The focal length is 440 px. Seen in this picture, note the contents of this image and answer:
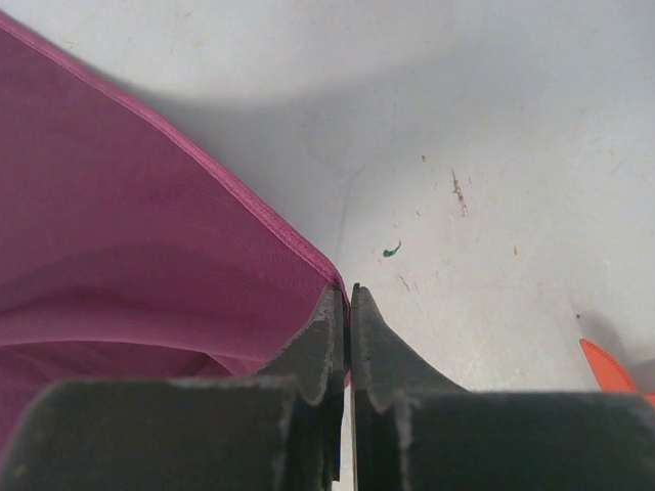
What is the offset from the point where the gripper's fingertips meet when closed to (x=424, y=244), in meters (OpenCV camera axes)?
(0.044, -0.017, 0.081)

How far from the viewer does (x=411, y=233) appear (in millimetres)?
232

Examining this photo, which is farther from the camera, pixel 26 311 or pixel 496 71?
pixel 26 311

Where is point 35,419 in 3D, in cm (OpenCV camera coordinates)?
(-2.1, 1.3, 3.3)

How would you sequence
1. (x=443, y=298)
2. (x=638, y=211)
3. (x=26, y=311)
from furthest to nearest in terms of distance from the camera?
(x=26, y=311), (x=443, y=298), (x=638, y=211)

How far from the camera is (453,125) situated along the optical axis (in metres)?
0.215

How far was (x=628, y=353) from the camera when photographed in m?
0.203

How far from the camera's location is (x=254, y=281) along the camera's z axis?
0.846ft

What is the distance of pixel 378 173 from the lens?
0.233 m

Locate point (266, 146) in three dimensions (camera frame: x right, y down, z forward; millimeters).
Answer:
(-34, -56, 253)

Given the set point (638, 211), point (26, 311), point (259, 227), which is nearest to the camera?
point (638, 211)

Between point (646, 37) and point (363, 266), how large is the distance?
0.168m

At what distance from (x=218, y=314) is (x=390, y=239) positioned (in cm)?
11.3

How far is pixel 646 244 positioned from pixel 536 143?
6.8 centimetres

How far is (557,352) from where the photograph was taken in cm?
21.5

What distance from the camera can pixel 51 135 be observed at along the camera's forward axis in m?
0.287

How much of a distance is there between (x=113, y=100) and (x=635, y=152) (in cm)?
28.7

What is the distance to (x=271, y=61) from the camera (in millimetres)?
243

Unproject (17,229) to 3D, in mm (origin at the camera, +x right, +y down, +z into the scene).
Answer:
(-204, -10, 301)

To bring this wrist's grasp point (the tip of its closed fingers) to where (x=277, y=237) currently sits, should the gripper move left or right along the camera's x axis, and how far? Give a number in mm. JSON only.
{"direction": "left", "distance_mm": 35}

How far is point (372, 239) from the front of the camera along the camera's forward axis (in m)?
0.240

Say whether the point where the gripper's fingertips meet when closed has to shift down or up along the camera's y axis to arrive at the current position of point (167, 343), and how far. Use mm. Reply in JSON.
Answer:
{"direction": "down", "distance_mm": 44}

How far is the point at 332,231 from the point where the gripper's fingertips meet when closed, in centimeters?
10.1

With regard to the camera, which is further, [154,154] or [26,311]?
[26,311]

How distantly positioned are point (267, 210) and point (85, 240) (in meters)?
0.125

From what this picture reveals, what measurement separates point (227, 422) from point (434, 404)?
15 mm

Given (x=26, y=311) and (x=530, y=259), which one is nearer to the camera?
(x=530, y=259)
